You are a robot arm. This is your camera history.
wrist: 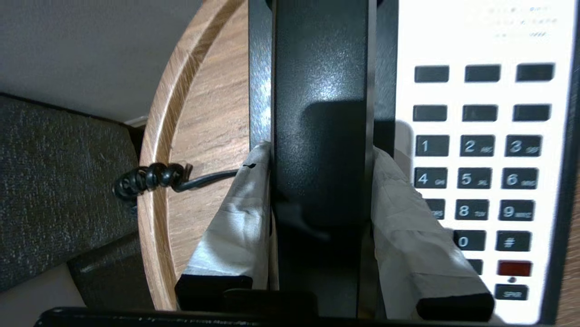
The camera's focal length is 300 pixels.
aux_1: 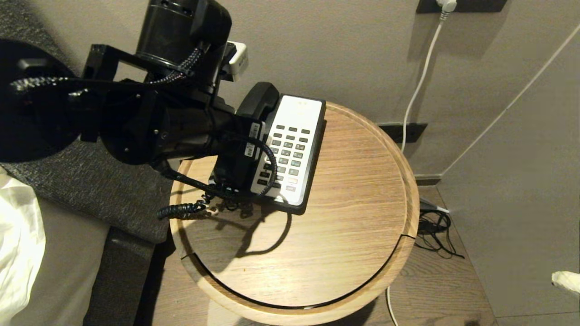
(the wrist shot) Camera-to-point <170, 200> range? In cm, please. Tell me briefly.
21.1 centimeters.
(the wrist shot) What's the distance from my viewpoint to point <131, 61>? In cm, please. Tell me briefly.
Looks like 45.5 centimeters.
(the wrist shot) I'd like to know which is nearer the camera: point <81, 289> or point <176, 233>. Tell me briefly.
Point <176, 233>, I think.
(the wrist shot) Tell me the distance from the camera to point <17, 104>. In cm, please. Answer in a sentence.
The camera is 42.1 centimeters from point <17, 104>.
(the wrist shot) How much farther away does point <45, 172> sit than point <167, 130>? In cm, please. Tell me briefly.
Around 22.4 centimeters deeper.
